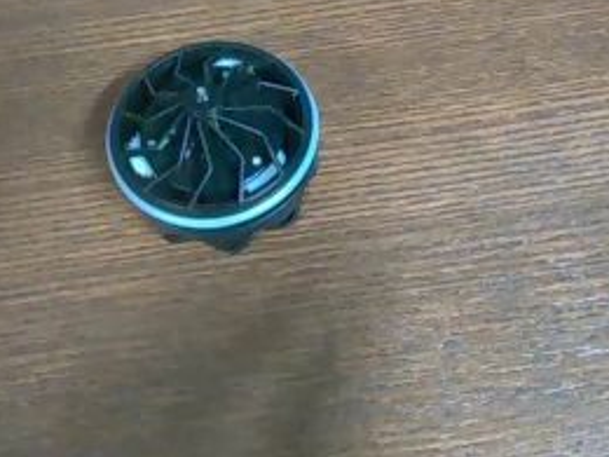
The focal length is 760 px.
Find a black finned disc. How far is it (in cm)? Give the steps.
Pixel: (216, 113)
Edges: (108, 132), (316, 145)
Span in the image = √((316 − 108)² + (145 − 132)²) = 208 px
Real span ≈ 5.2 cm
Distance from the camera = focal length × real span ÷ span in the image = 760 × 5.2 ÷ 208 = 19.0 cm
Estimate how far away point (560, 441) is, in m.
0.17
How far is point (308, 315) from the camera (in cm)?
18.7
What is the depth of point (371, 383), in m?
0.18
